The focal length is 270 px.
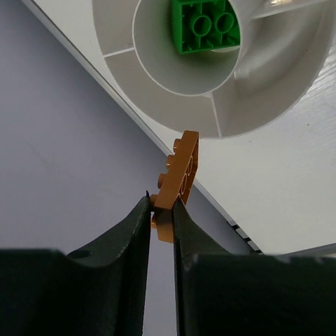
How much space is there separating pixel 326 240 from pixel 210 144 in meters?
0.195

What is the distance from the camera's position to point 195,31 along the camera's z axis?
18.0cm

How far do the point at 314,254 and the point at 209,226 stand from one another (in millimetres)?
145

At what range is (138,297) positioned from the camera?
0.308 ft

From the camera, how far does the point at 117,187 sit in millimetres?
330

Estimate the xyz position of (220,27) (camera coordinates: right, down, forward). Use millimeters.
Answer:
(36, -96, 185)

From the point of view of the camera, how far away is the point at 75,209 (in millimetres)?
287

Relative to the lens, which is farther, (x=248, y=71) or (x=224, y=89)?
(x=248, y=71)

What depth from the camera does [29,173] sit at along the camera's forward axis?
272mm

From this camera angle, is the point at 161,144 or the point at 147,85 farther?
the point at 161,144

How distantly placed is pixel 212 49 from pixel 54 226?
0.700ft

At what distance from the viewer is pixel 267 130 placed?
28.5 cm

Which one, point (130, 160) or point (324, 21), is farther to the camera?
point (130, 160)

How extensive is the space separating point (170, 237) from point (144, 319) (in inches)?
7.34

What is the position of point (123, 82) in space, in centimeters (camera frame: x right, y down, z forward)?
(-3.4, -6.6, 21.1)

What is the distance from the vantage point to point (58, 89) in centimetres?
32.9

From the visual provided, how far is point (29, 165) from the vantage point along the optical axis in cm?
27.5
